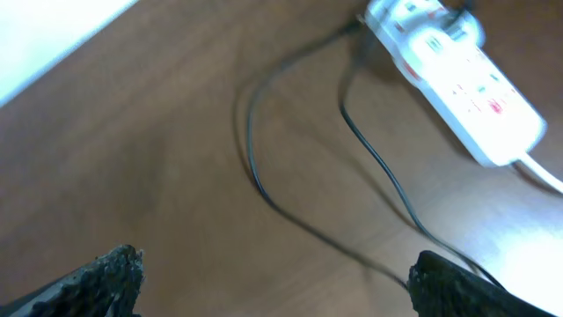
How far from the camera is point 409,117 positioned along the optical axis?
0.314 metres

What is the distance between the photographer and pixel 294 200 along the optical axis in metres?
0.318

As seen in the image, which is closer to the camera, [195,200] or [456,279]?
[456,279]

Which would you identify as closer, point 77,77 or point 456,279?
point 456,279

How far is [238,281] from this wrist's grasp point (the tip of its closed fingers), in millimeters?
247

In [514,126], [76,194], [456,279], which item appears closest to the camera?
[456,279]

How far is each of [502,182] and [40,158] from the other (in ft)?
1.778

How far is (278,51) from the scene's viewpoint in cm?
33.8

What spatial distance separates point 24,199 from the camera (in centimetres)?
35.5

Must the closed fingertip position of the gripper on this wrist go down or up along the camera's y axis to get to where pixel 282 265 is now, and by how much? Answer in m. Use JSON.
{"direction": "down", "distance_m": 0.083}

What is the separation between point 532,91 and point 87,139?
51.5 cm

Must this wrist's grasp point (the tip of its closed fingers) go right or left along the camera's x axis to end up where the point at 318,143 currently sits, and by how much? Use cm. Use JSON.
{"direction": "right", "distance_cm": 4.4}

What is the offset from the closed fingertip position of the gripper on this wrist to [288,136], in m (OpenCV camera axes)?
(0.012, -0.059, 0.232)

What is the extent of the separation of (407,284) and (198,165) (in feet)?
0.863

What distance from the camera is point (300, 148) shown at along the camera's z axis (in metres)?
0.324

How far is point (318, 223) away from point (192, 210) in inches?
5.69

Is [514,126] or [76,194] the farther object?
[76,194]

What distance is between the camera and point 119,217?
33.9cm

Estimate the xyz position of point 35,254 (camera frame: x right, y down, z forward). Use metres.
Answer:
(-0.298, 0.118, 0.346)

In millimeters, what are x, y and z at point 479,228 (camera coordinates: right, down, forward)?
(209, 73, 294)

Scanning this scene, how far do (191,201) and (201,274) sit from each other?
83mm

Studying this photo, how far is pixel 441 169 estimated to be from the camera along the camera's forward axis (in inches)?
11.99

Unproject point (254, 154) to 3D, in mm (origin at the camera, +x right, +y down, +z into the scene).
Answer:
(-28, -4, 329)

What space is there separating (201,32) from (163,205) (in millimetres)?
216

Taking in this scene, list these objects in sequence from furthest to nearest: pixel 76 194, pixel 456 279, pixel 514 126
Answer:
pixel 76 194 > pixel 514 126 > pixel 456 279

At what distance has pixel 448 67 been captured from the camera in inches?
11.34

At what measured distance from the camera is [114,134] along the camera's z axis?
351 mm
